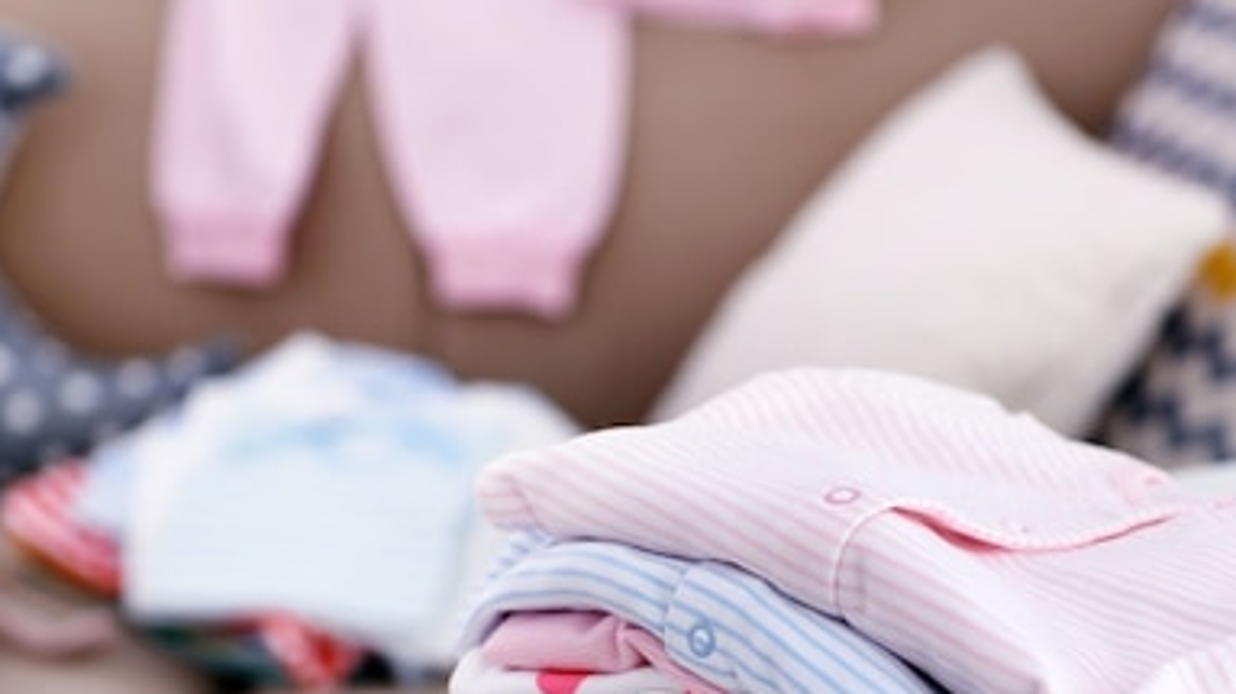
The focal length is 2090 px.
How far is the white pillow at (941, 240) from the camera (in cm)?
142.7
